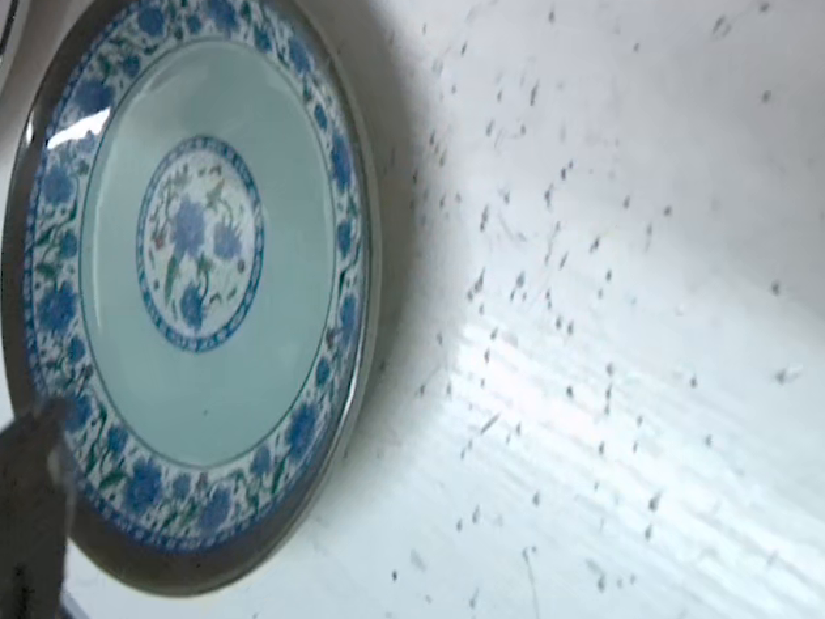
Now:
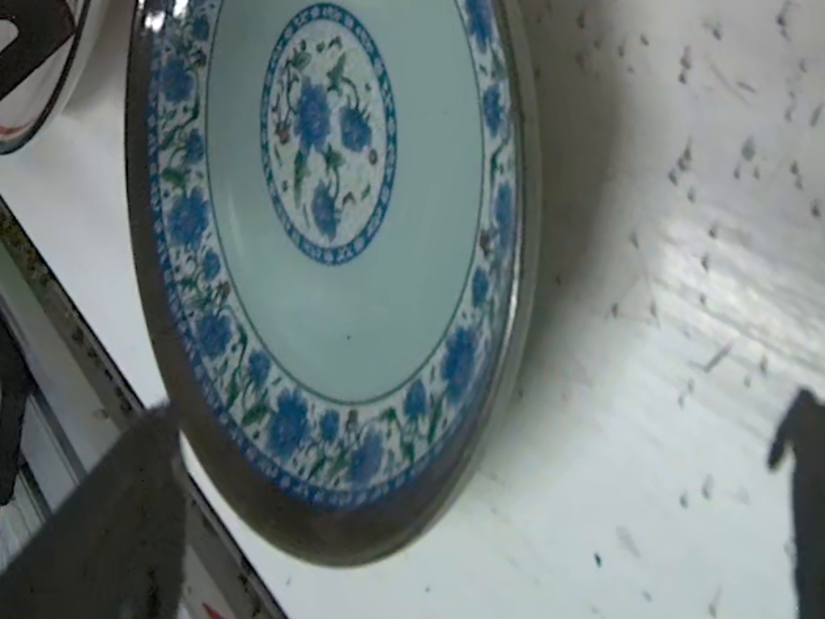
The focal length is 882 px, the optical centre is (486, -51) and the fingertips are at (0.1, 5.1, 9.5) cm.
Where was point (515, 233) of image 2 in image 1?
[357, 332]
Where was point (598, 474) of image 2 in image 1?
[398, 512]
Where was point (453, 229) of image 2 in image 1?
[304, 327]
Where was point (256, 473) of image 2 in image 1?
[112, 528]
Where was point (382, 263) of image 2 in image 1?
[240, 352]
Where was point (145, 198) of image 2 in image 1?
[18, 288]
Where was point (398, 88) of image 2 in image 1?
[268, 212]
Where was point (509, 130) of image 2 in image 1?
[357, 254]
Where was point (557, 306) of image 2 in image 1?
[380, 387]
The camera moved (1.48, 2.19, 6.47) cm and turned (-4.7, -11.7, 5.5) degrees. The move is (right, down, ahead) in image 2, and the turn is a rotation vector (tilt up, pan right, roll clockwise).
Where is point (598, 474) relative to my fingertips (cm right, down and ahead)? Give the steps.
In image 1: (398, 512)
Lens distortion: small, but non-square pixels can throw off triangulation
Estimated depth ≈ 14.4 cm
Right of the camera ≈ 1.8 cm
Down from the camera ≈ 8.0 cm
Offset = (right, down, depth) − fingertips = (1.8, 8.0, 14.4) − (0.1, 5.1, 9.5) = (1.7, 2.9, 4.9) cm
Between the fingers? no
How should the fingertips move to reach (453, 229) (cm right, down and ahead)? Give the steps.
In image 1: (304, 327)
Lens distortion: small
Without the rotation = (304, 327) rotated by (4.7, 11.7, -5.5) degrees = (521, 245)
Disparity in x = 521 − 453 = 68 px
Pixels from centre = 521 − 486 = 35 px
Depth = (focal length × move right − pixels from centre × move ahead) / disparity = (882 × 1.48 − 35 × 6.47) / 68 = (1305.36 − 226.45) / 68 = 1078.91 / 68 = 15.9 cm
Right of the camera ≈ -0.6 cm
Down from the camera ≈ 4.7 cm
Offset = (right, down, depth) − fingertips = (-0.6, 4.7, 15.9) − (0.1, 5.1, 9.5) = (-0.7, -0.4, 6.4) cm
Between the fingers? no
